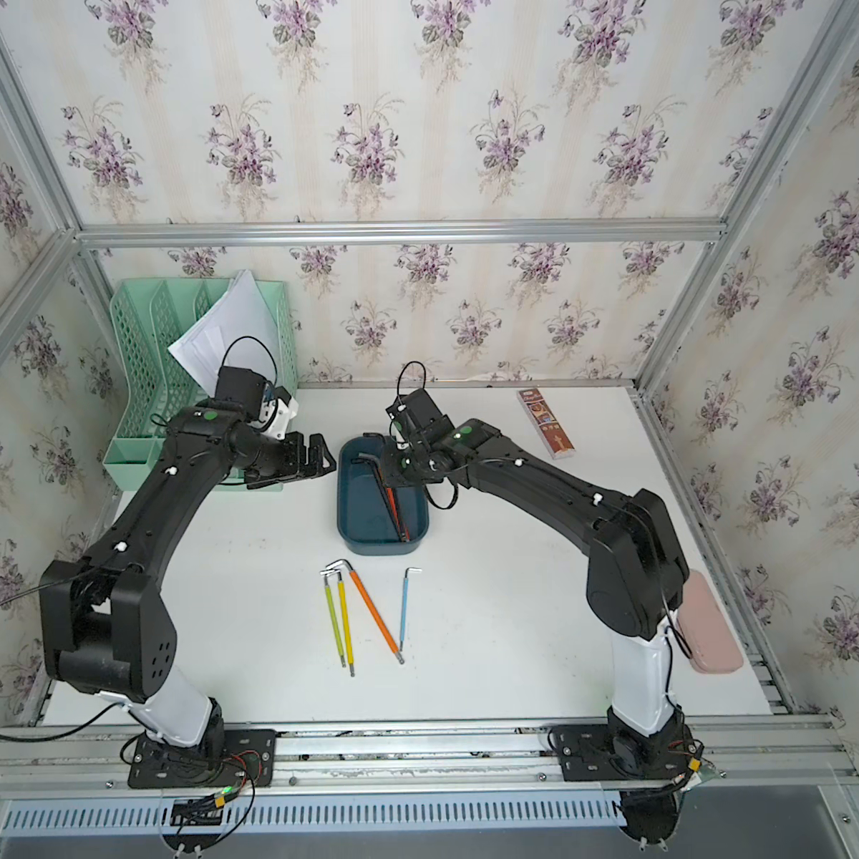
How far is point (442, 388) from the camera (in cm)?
125.7
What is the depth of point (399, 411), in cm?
70.7
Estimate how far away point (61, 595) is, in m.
0.437
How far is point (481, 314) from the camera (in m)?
1.149
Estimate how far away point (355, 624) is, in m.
0.878
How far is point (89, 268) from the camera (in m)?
0.993
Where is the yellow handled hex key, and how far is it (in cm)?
(344, 610), 88.7 cm
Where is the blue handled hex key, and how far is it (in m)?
(405, 581), 0.922 m
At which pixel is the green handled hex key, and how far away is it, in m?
(324, 575), 0.926 m
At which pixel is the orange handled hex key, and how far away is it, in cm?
(356, 580), 92.1 cm
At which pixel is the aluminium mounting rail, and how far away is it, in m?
(369, 762), 0.759 m
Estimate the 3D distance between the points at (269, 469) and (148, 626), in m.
0.309
